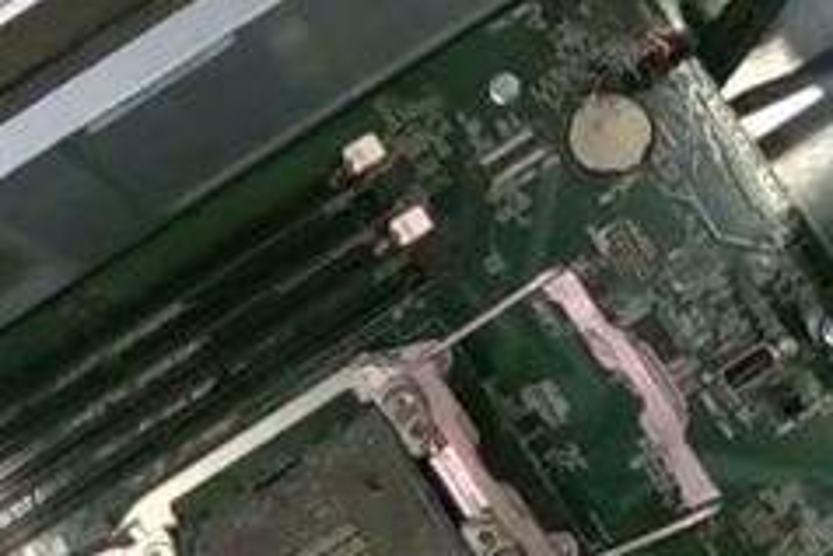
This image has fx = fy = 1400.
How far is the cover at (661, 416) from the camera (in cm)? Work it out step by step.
Physical size ≈ 5.6 cm
Edge pixels: (569, 275), (716, 501)
Size in pixels = √((716 - 569)² + (501 - 275)²) = 270 px
Depth = focal length × physical size / size in pixels = 1400 × 5.6 / 270 = 29.0 cm
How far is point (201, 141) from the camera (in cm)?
29.7
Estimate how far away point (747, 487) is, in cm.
33.8
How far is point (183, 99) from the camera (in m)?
0.255
